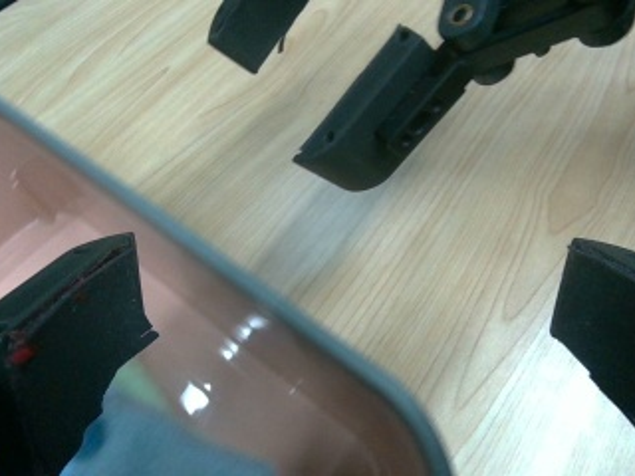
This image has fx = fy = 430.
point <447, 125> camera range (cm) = 27
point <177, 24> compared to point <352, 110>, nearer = point <352, 110>
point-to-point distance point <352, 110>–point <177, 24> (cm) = 31
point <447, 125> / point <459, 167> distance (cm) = 3
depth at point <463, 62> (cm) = 10
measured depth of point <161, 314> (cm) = 22
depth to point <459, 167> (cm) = 26
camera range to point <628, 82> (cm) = 28
